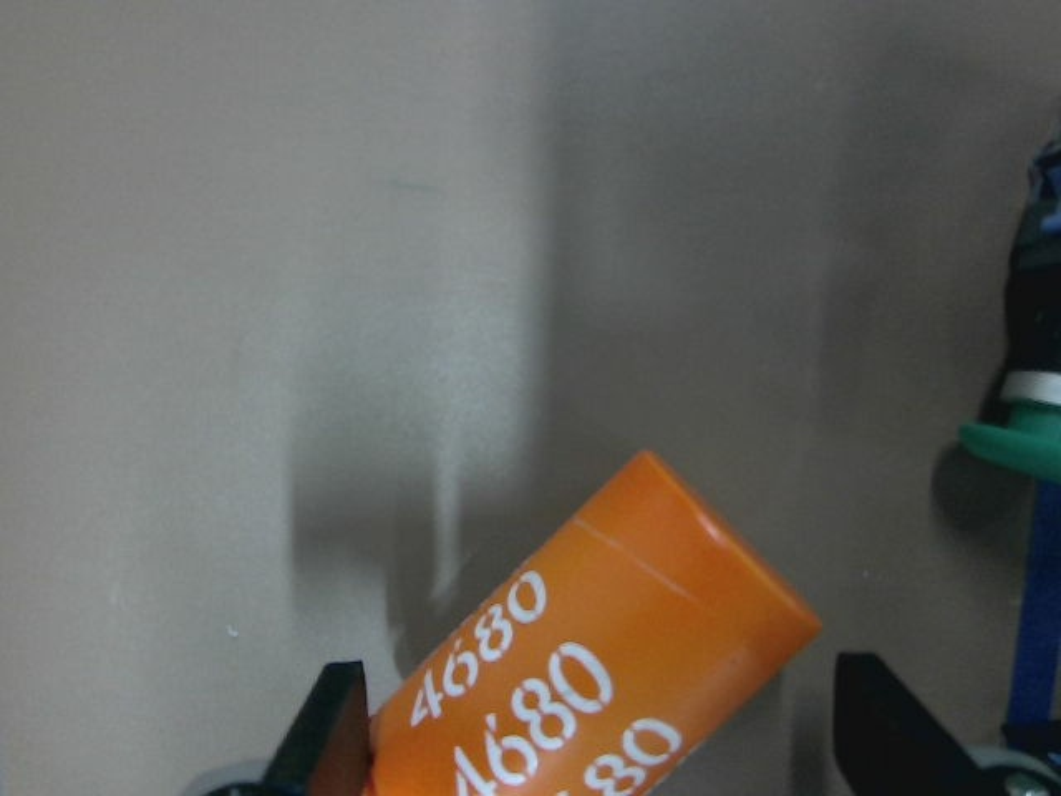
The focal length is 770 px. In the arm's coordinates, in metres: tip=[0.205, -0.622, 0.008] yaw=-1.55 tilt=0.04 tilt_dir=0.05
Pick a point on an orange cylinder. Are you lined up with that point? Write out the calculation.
Orange cylinder: pixel (642, 626)
Spot straight below the gripper: (594, 676)
Gap right in the picture ≈ 0.005 m
Gap up in the picture ≈ 0.026 m
Picture right, in the arm's axes = (cos(yaw), sin(yaw)) = (cos(-1.55), sin(-1.55)) = (0.021, -1.000)
Picture up, in the arm's axes = (-sin(yaw), cos(yaw)) = (1.000, 0.021)
Move = gap right × picture right + gap up × picture up = 0.005 × (0.021, -1.000) + 0.026 × (1.000, 0.021) = (0.026, -0.004) m
Target = tip + move = (0.205, -0.622) + (0.026, -0.004) = (0.231, -0.626) m
Distance to move = √(0.026² + (-0.004)²) = 0.026 m
Lined up (within 0.02 m)? 0.026 ≥ 0.02, so no
